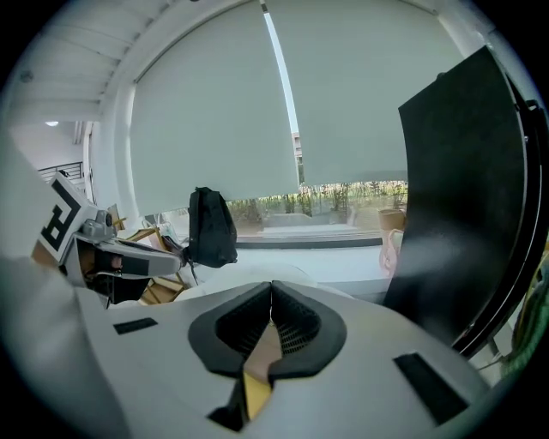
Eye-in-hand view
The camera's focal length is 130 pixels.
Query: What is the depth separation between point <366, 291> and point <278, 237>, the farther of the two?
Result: About 46 centimeters.
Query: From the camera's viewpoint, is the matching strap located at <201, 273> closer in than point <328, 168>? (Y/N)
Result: N.
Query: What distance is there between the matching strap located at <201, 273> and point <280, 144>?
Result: About 93 centimeters.
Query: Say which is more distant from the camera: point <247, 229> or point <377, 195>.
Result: Point <247, 229>.
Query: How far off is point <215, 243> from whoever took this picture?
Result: About 71 centimeters.
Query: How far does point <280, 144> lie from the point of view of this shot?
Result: About 63 centimeters.
